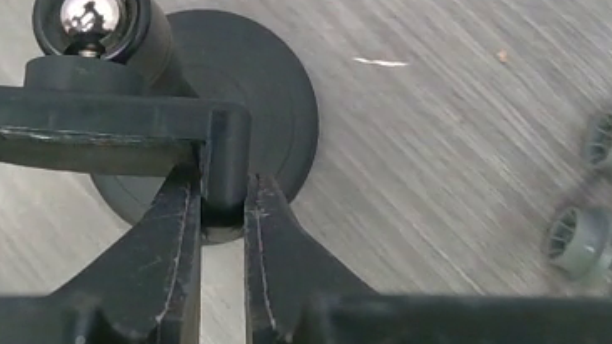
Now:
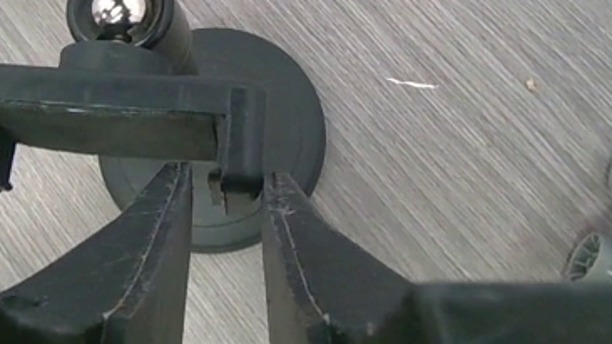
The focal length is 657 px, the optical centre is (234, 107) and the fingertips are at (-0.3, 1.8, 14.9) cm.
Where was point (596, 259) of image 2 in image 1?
[574, 235]
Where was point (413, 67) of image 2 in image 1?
[382, 45]
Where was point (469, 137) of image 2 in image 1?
[441, 115]
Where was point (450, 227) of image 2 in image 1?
[426, 209]
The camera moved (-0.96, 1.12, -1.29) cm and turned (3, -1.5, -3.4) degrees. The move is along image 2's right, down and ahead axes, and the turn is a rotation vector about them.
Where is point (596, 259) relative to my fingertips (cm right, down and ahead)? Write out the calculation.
Same point in image 1: (574, 235)
Lens distortion: small
With the camera's turn undone = (574, 235) rotated by (-3, 1.5, 3.4) degrees = (591, 294)
Parallax in y = 294 − 259 = 35 px
Pixels from centre = 294 − 107 = 187 px
Depth = (focal length × move down − pixels from centre × move ahead) / parallax = (657 × 1.12 − 187 × (-1.29)) / 35 = (735.84 − (-241.23)) / 35 = 977.07 / 35 = 27.9 cm
Right of the camera = (x − centre x) × depth / focal length = (596 − 234) × 27.9 / 657 = 15.4 cm
Down from the camera = (y − centre y) × depth / focal length = (259 − 107) × 27.9 / 657 = 6.5 cm
Offset = (right, down, depth) − fingertips = (15.4, 6.5, 27.9) − (-0.3, 1.8, 14.9) = (15.7, 4.7, 13.0) cm
Is that point where the fingertips would close? no
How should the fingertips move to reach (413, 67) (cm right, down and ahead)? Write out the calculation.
Same point in image 1: (382, 45)
Lens distortion: small
With the camera's turn undone = (382, 45) rotated by (-3, 1.5, 3.4) degrees = (402, 89)
Parallax in y = 89 − 67 = 22 px
Pixels from centre = 89 − 107 = -18 px
Depth = (focal length × move down − pixels from centre × move ahead) / parallax = (657 × 1.12 − (-18) × (-1.29)) / 22 = (735.84 − 23.22) / 22 = 712.62 / 22 = 32.4 cm
Right of the camera = (x − centre x) × depth / focal length = (413 − 234) × 32.4 / 657 = 8.8 cm
Down from the camera = (y − centre y) × depth / focal length = (67 − 107) × 32.4 / 657 = -2.0 cm
Offset = (right, down, depth) − fingertips = (8.8, -2.0, 32.4) − (-0.3, 1.8, 14.9) = (9.1, -3.8, 17.5) cm
Is that point where the fingertips would close? no
